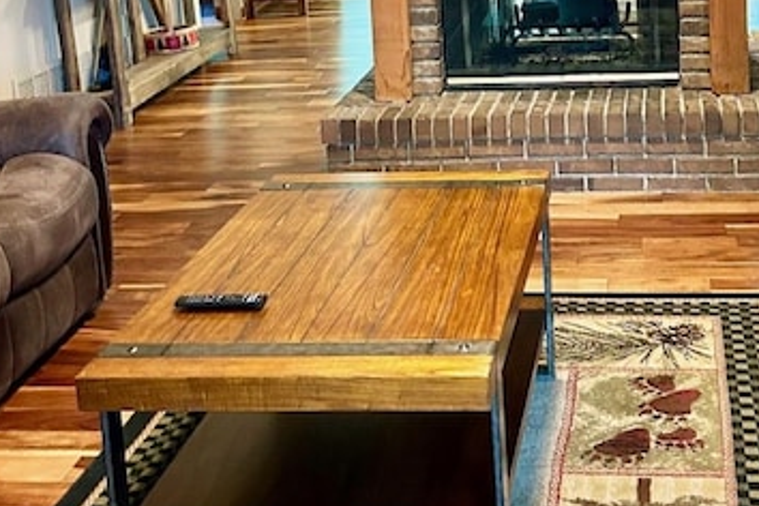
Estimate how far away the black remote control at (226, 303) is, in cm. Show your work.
Edge pixels: (174, 303), (266, 303)
Physical size across the view ~ 17.0 cm
Apparent size = 266 - 174 = 92 px
Focal length ~ 1390 px
Depth = focal length * physical size / apparent size = 1390 * 17.0 / 92 = 256.8 cm
